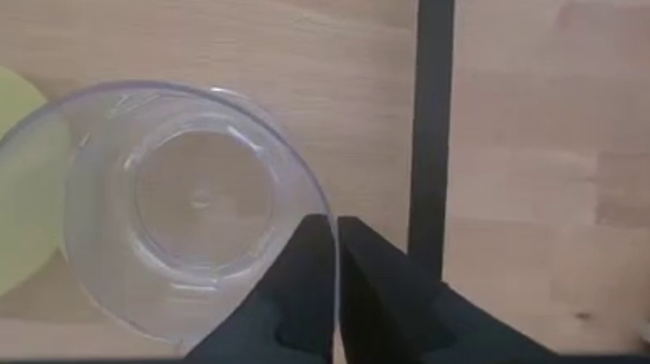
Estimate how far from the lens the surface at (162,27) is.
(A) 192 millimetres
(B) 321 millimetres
(A) 192 millimetres
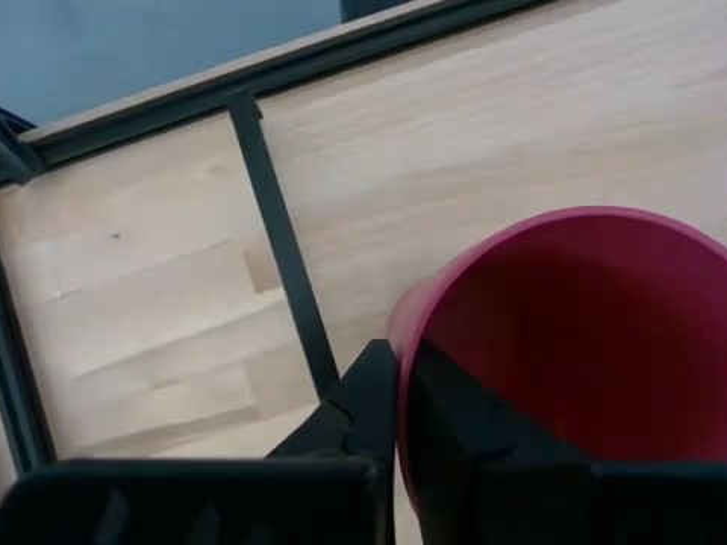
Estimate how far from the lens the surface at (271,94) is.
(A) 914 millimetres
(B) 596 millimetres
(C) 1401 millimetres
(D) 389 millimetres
(D) 389 millimetres
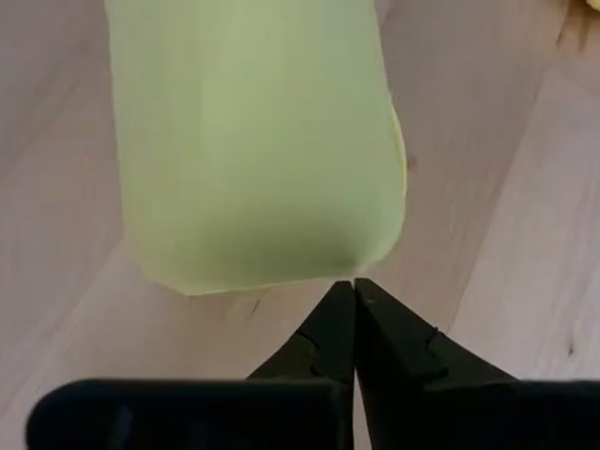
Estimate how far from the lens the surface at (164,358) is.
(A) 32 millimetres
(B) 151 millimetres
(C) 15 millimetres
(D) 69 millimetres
(B) 151 millimetres
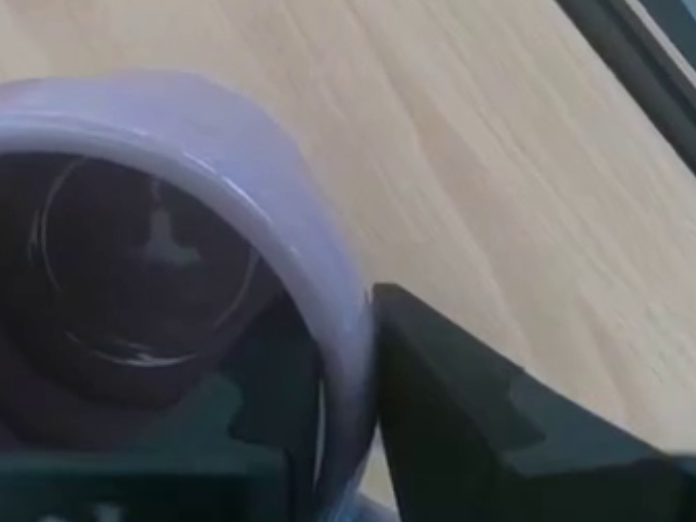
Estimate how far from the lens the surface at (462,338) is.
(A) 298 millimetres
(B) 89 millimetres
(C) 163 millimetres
(B) 89 millimetres
